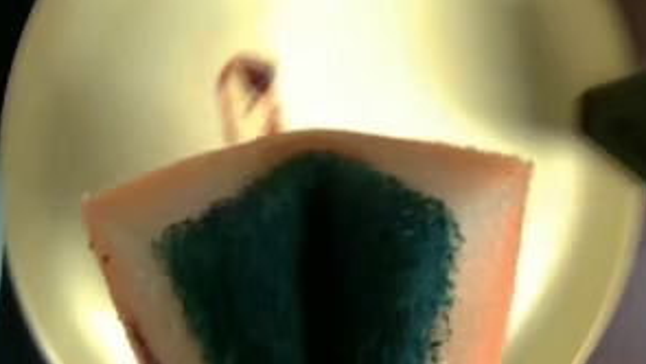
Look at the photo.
measured depth of the point at 528,80	22.6cm
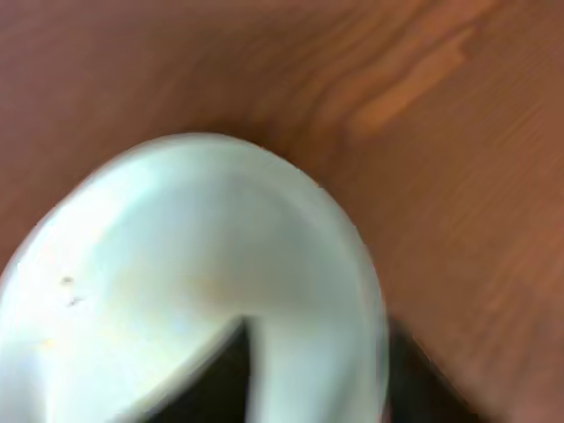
measured depth of the point at 68,288	21.1cm
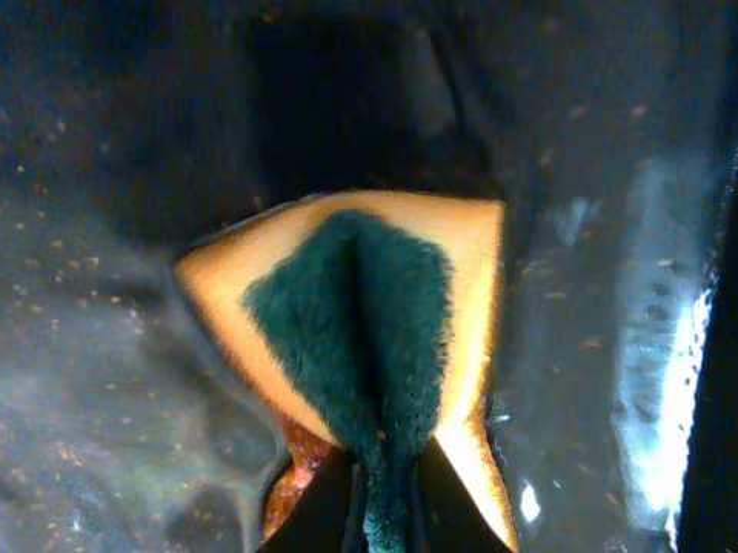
measured depth of the point at 63,25	8.1cm
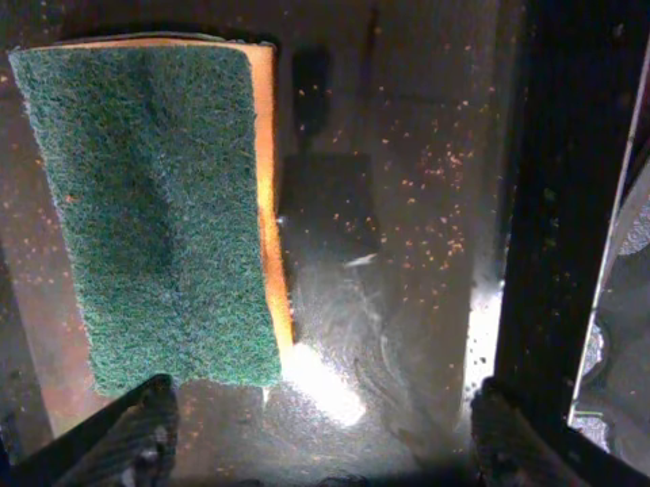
measured depth of the point at 509,232	14.7cm
